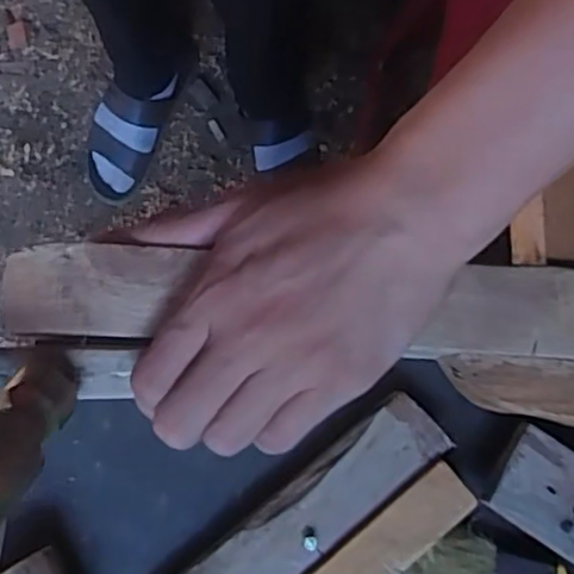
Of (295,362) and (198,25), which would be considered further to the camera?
(198,25)

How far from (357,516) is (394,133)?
0.159 metres

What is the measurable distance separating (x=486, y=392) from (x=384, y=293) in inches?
2.81

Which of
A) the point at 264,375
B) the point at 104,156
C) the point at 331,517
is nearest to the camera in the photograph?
the point at 264,375

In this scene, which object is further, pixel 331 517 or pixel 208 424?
pixel 331 517

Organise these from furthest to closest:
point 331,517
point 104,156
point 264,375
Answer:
point 104,156 > point 331,517 > point 264,375

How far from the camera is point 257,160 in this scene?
1.093 m

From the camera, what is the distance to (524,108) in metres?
0.241

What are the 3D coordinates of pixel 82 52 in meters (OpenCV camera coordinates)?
(-0.331, -0.379, 1.132)

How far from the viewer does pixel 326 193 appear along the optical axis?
0.278 metres

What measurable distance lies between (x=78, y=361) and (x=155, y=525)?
0.088 metres

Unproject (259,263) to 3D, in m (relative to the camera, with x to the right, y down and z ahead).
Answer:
(-0.011, -0.009, 0.272)

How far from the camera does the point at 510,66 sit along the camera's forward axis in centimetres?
23.7

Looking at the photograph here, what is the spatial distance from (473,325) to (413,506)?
0.259 feet

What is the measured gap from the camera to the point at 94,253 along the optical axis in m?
0.293

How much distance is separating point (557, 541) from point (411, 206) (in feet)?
0.535

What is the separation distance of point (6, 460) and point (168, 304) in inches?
3.46

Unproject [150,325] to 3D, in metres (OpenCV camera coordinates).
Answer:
(-0.056, 0.016, 0.294)

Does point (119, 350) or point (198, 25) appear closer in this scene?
point (119, 350)

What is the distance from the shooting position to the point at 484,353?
31.0 cm

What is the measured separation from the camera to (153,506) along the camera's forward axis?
1.061ft

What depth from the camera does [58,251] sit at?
29.2 cm

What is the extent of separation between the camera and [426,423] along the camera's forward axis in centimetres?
32.3
